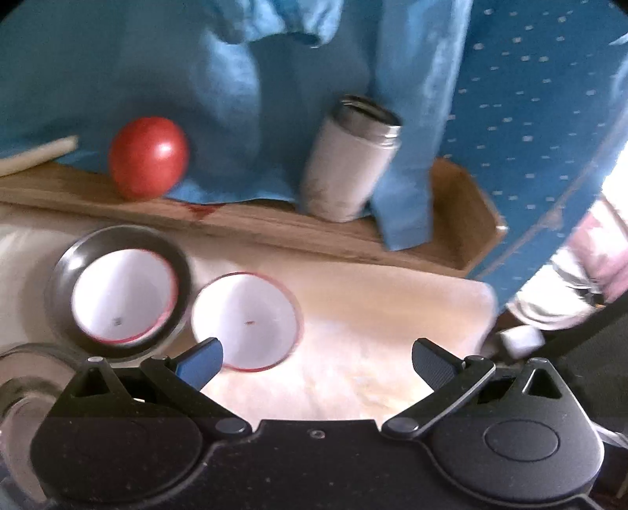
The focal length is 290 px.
How far away does the surface at (331,189) sit from the point where this was shot? Tell me briefly.
Answer:
Close to 249 mm.
I need to know: is the surface at (338,126) nearer the camera than the surface at (547,169) is? Reply YES or NO.
Answer:
YES
Roughly how far is the surface at (410,166) from the surface at (547,169) in the actual scene? Tell me briefly.
Answer:
Approximately 194 mm.
How far is the surface at (532,137) from me, looking through this camera? Tell me briefly.
Answer:
Roughly 252 mm.
Work out how far the surface at (359,237) is from the camera's viewpoint. Tell me briefly.
Answer:
I'd estimate 279 mm.
